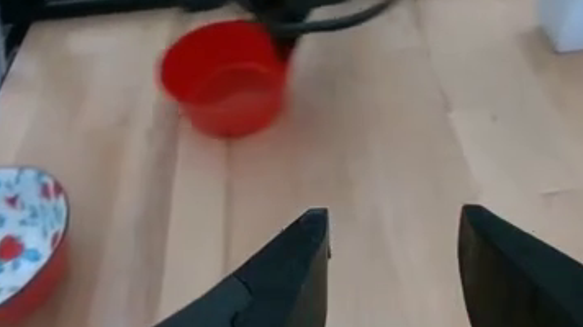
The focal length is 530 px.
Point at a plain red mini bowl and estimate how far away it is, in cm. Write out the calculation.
Position in the image: (221, 67)
Edges: (190, 32), (269, 123)
Apparent size = √((269 - 190)² + (123 - 32)²) = 121 px
Physical size ≈ 11.0 cm
Depth = focal length · physical size / apparent size = 530 · 11.0 / 121 = 48.2 cm
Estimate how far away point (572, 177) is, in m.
0.41
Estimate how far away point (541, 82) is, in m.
0.48
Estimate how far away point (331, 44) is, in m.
0.54
